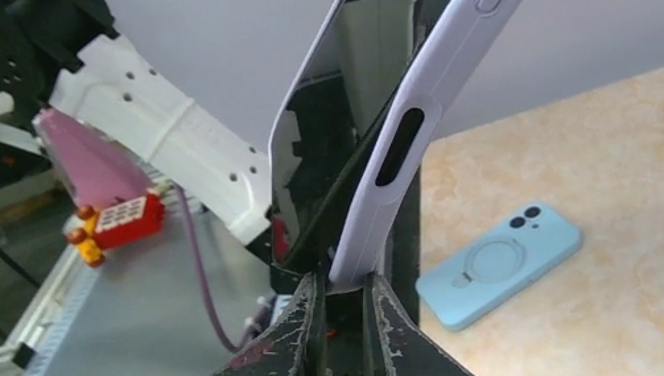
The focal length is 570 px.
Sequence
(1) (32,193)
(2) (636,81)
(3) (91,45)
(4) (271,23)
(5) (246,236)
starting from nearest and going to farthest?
(3) (91,45) < (5) (246,236) < (2) (636,81) < (4) (271,23) < (1) (32,193)

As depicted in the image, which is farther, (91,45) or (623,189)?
(623,189)

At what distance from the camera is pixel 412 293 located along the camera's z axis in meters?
0.557

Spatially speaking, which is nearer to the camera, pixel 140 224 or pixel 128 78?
pixel 128 78

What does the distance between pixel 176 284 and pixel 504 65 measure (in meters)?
0.510

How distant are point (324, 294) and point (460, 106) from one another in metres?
0.673

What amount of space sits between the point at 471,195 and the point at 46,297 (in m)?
0.650

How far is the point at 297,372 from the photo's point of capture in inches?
3.35

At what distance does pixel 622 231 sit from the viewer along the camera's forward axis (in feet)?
1.619

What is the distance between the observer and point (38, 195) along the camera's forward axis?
3.179 m

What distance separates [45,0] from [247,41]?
0.335m

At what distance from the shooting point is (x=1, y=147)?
3.103 meters

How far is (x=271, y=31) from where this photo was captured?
726mm

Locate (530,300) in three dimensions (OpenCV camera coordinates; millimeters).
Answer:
(173, 98, 486)

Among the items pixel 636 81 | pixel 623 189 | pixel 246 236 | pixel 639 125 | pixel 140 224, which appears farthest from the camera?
pixel 140 224

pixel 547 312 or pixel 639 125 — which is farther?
pixel 639 125

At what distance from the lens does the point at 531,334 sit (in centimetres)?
46.0

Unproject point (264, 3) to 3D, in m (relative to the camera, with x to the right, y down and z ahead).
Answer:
(-0.080, -0.223, 0.704)

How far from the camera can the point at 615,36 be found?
0.676m

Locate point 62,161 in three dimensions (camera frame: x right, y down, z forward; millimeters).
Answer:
(-423, -41, 923)

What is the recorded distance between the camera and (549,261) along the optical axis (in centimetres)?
49.5

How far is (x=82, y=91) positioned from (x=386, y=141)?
38.7 centimetres

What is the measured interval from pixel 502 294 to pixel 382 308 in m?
0.409
